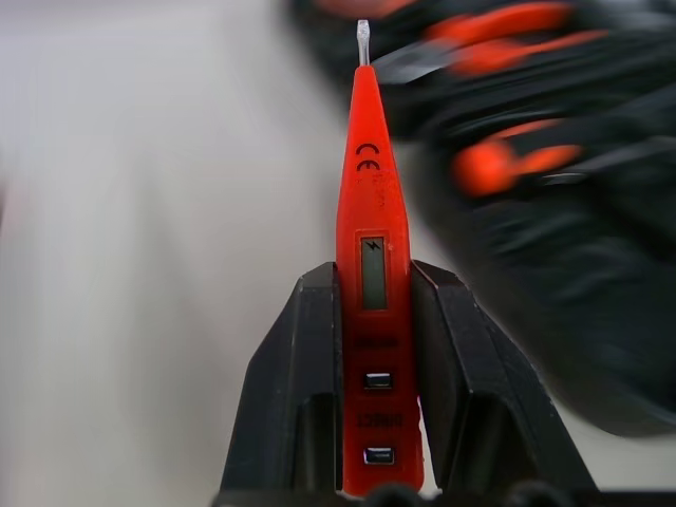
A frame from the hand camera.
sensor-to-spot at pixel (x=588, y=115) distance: 180 millimeters.
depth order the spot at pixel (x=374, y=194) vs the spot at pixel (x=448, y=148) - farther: The spot at pixel (x=448, y=148).
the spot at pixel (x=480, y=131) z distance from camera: 167 millimeters.
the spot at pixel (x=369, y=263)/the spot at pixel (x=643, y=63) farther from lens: The spot at pixel (x=643, y=63).
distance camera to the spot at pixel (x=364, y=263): 86 millimeters.
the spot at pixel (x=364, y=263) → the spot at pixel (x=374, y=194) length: 15 millimeters.
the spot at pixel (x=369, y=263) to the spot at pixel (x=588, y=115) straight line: 154 millimeters.
